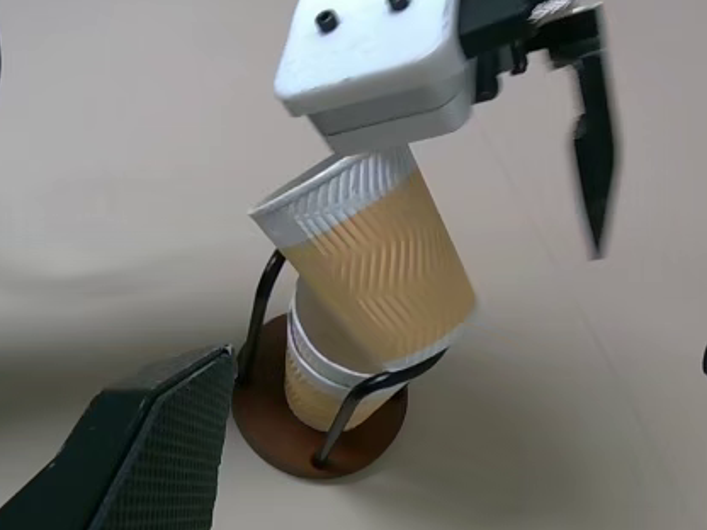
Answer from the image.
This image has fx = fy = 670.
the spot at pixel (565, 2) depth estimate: 6.4 in
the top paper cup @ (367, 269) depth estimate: 9.4 in
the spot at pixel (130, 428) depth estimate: 2.8 in
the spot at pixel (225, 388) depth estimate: 4.0 in
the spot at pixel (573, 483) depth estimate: 16.0 in
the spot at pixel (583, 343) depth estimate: 18.3 in
